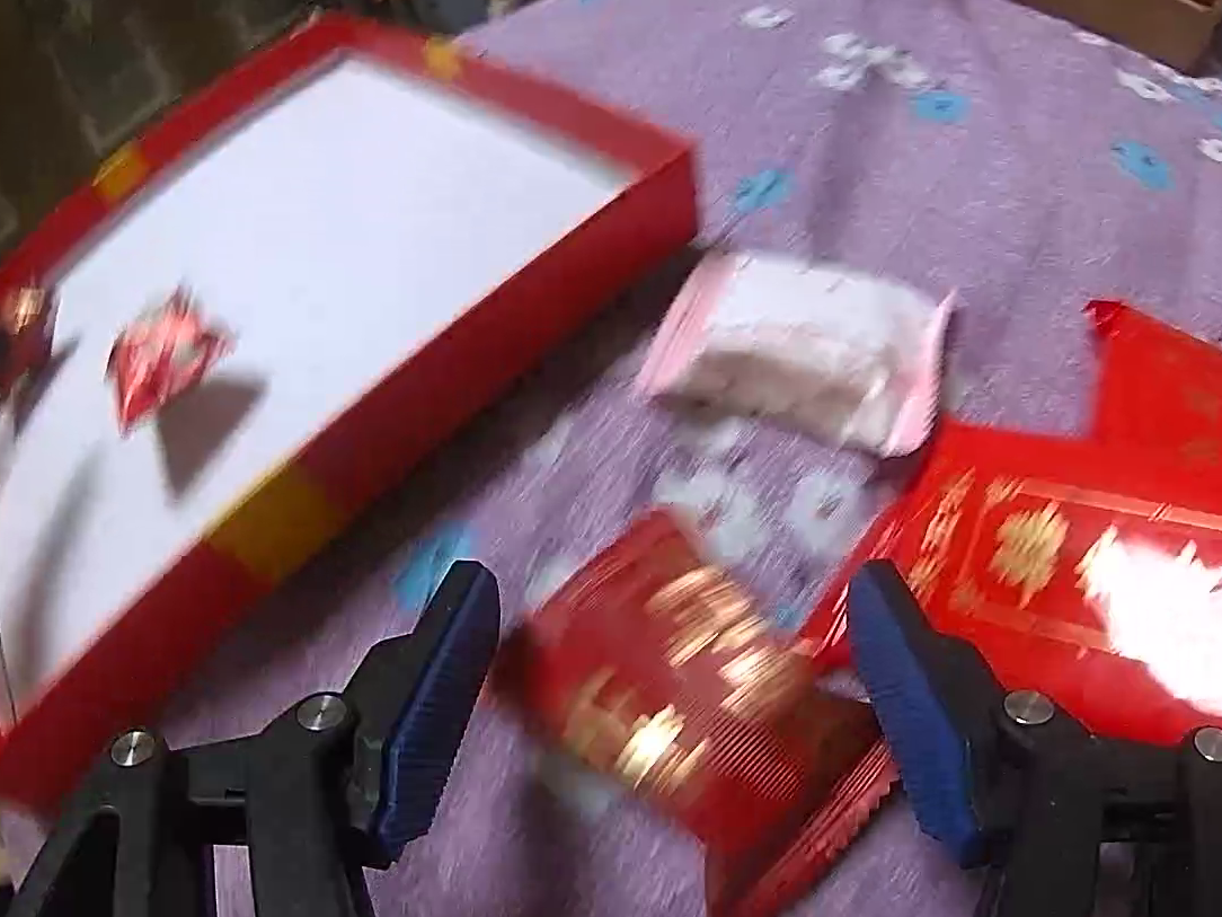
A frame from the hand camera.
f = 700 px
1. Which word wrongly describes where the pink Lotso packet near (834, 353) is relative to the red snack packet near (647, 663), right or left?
left
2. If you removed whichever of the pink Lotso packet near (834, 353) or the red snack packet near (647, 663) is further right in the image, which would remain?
the red snack packet
